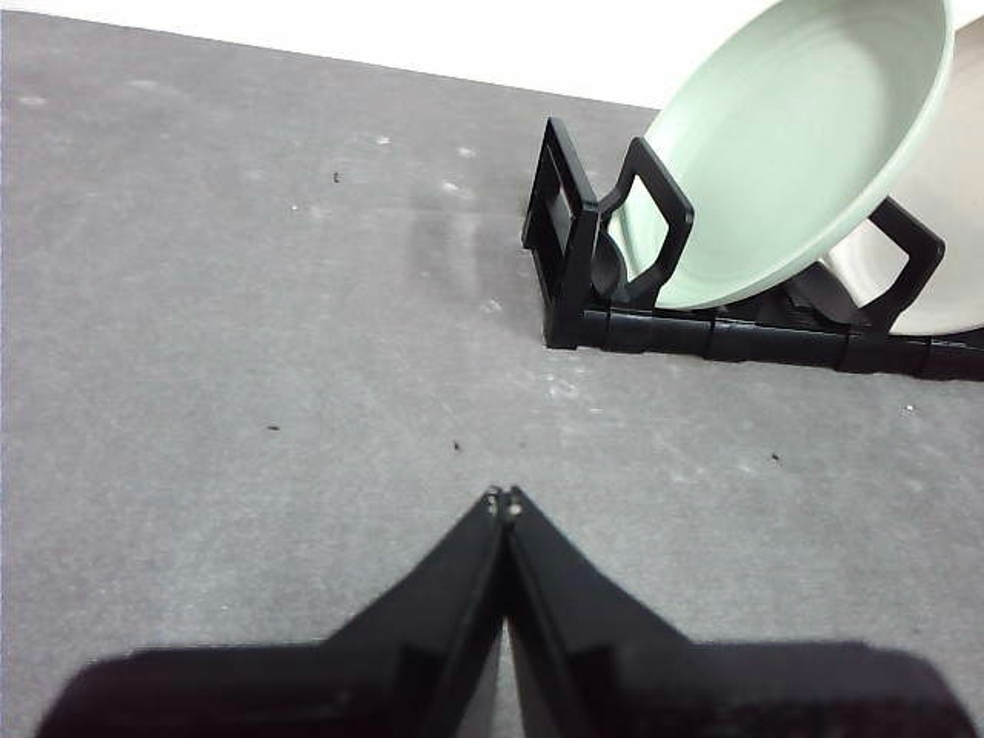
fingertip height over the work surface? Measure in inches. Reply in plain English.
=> The tips are 4.0 inches up.
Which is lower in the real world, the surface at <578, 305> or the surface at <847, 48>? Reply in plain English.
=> It's the surface at <578, 305>.
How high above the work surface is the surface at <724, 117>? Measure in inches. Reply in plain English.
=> It's 3.6 inches up.
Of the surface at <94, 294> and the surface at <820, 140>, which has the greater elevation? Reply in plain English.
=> The surface at <820, 140> is higher.
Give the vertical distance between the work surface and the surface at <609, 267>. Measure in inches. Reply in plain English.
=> Its height is 0.9 inches.
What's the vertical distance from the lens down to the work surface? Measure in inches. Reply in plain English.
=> The camera is at 8.0 inches.
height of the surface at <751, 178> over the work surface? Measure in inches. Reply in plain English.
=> Its height is 3.0 inches.
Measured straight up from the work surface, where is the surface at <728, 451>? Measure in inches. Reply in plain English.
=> It's 0.0 inches up.
